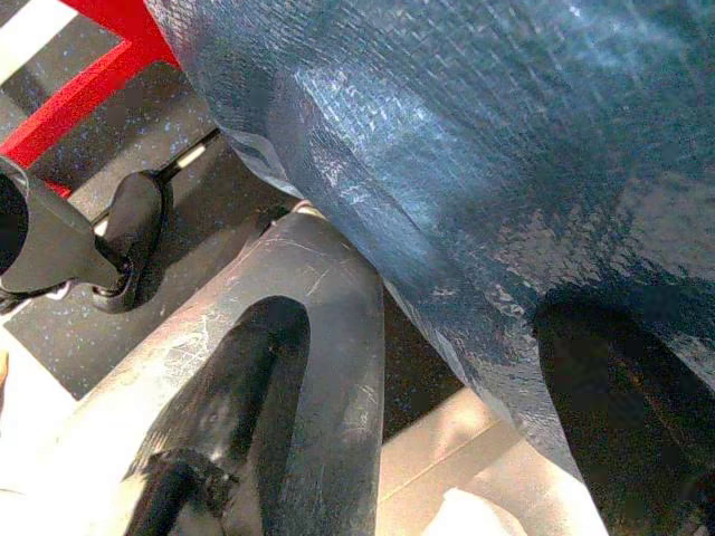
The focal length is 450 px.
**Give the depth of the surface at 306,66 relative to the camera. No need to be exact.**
0.10 meters

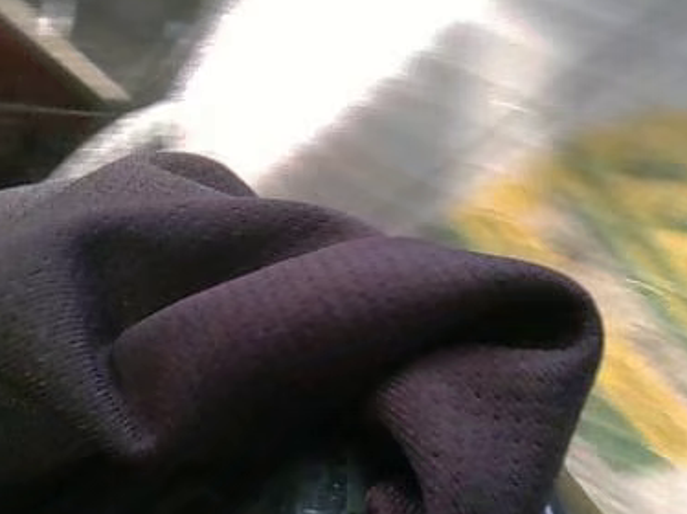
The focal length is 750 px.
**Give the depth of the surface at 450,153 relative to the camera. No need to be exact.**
0.18 meters

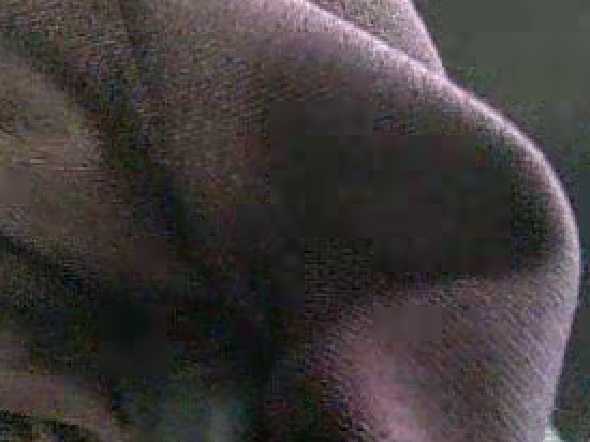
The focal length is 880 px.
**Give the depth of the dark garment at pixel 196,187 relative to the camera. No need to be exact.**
0.08 meters

